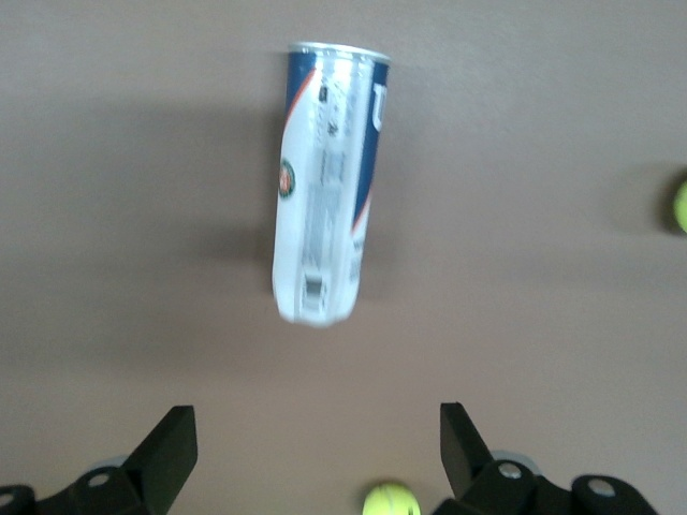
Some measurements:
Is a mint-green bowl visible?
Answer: Nope.
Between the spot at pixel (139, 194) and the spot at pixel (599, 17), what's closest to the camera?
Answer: spot at pixel (599, 17)
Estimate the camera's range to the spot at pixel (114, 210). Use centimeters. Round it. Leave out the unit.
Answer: 37
